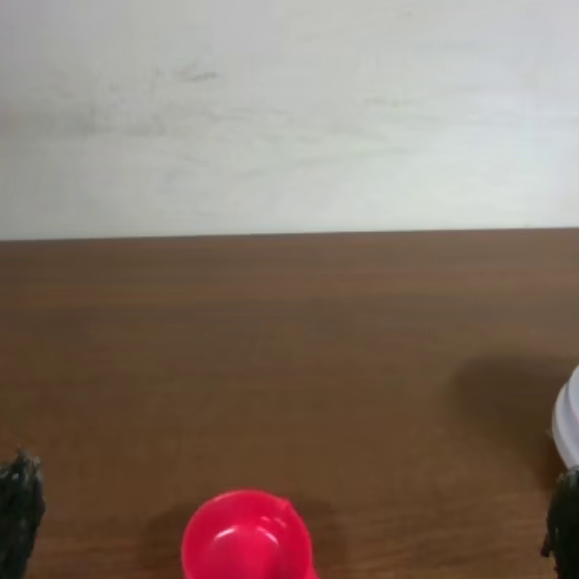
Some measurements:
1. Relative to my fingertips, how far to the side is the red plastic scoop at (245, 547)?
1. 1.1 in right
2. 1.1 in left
2
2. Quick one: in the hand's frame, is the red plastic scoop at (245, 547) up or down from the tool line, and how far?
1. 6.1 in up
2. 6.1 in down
2
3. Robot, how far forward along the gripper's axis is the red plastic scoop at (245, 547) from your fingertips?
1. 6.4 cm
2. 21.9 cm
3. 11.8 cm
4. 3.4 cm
3
